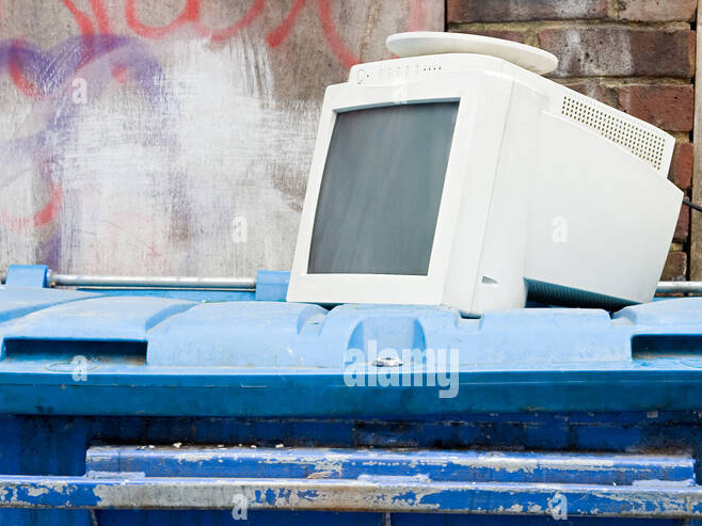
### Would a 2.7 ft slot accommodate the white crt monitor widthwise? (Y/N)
Y.

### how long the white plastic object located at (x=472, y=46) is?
Around 0.7 ft.

